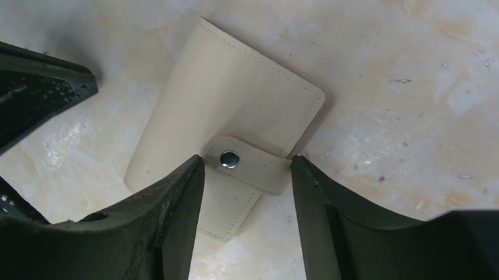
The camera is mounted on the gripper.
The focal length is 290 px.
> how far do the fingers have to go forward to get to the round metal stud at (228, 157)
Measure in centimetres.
0.6
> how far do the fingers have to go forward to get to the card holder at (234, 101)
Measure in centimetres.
2.5
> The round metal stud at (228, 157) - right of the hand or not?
No.
